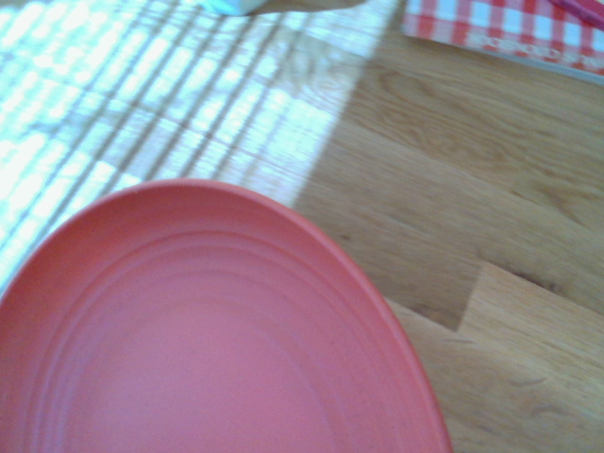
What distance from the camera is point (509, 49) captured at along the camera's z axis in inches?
14.62

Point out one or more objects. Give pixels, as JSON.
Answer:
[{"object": "plate", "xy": [189, 340]}]

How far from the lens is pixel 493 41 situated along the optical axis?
37.2 centimetres

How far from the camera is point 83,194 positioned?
13.96 inches

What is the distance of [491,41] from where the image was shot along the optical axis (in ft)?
1.222
